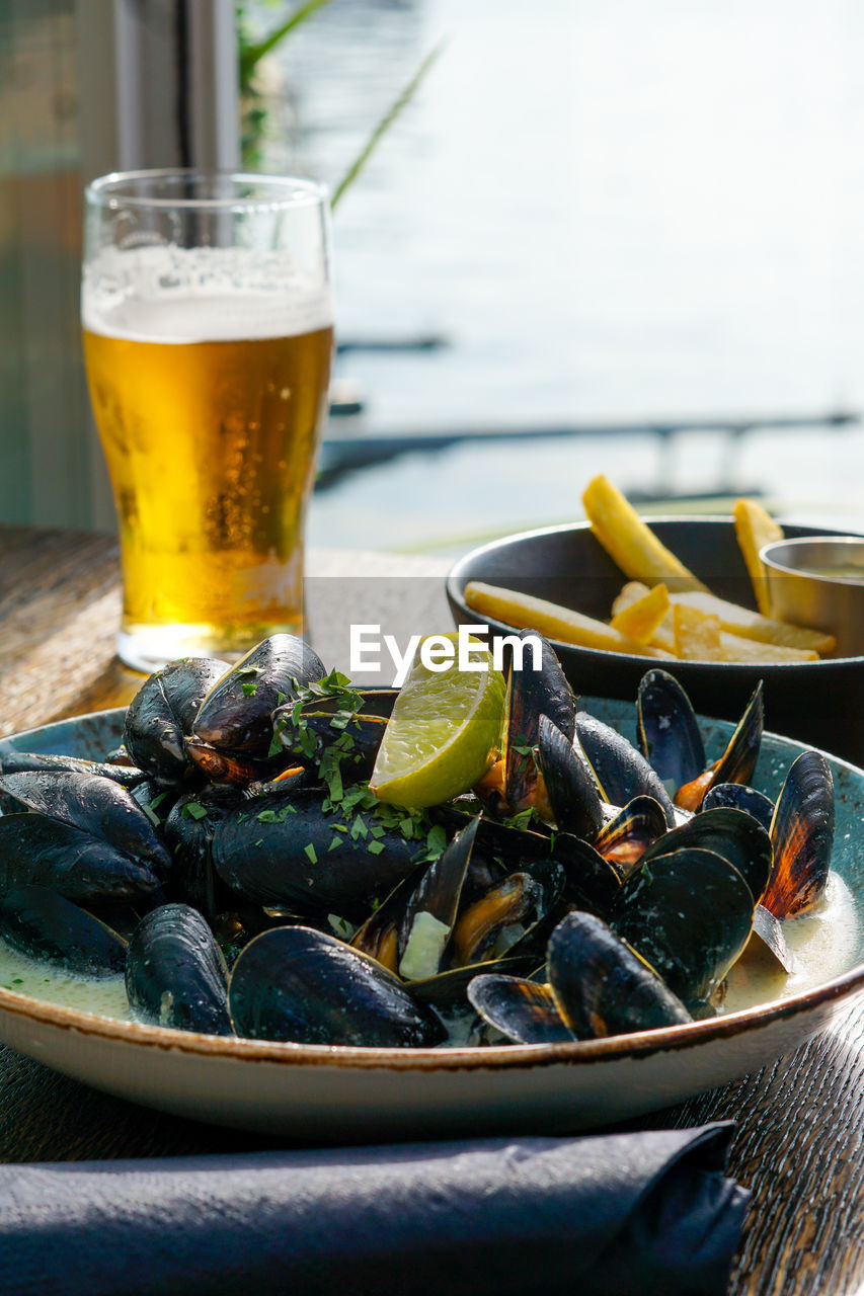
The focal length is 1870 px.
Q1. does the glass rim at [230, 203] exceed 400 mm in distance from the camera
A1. Yes.

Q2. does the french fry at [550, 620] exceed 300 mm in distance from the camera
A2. Yes.

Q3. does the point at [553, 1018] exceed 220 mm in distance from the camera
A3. Yes.

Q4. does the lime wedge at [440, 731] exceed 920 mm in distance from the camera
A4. No.

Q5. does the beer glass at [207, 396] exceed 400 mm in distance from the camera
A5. Yes.

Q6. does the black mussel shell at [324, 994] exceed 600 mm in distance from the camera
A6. No.

